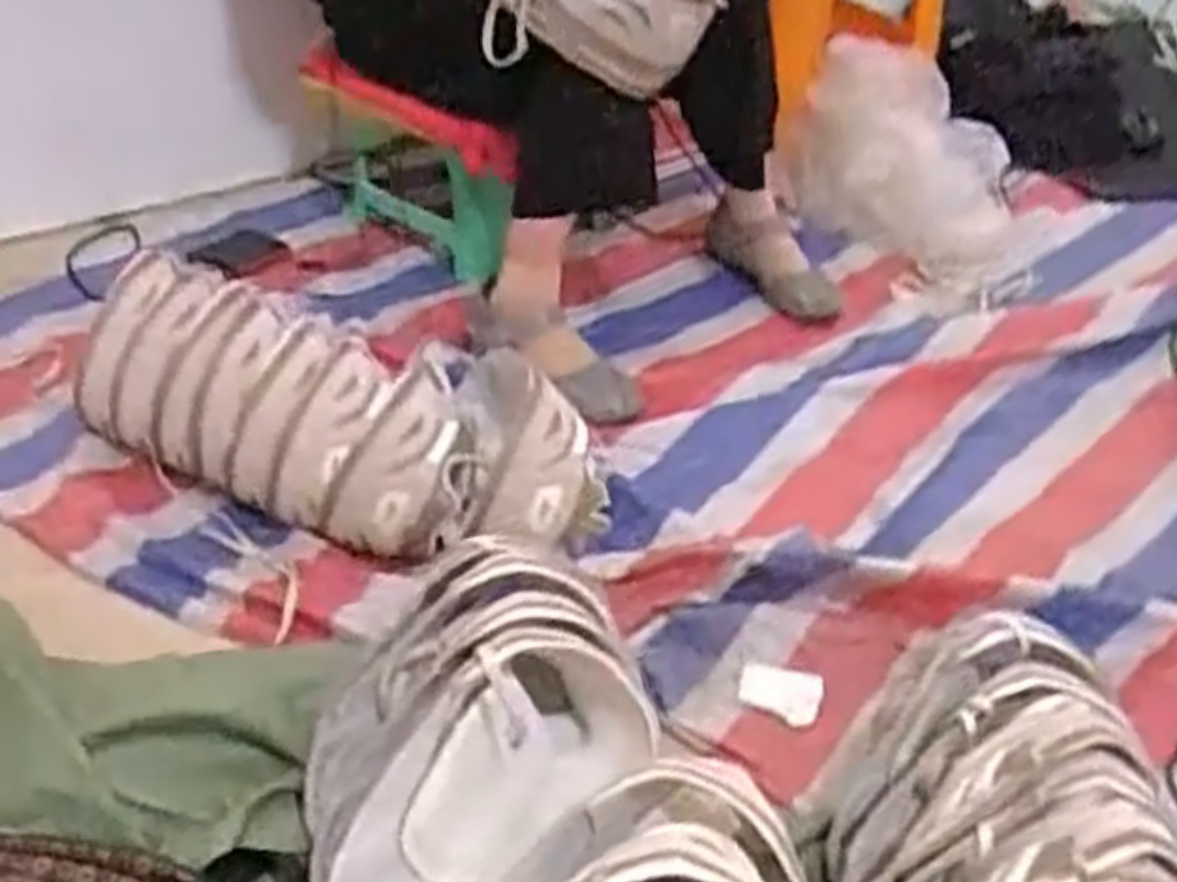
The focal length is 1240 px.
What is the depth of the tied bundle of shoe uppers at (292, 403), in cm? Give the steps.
Opposite edges: (90, 332), (457, 493)
Real size: about 36.0 cm
Size in pixels = sqrt((457 - 90)^2 + (493 - 332)^2) = 401 px
Distance = focal length * real size / size in pixels = 1240 * 36.0 / 401 = 111.3 cm
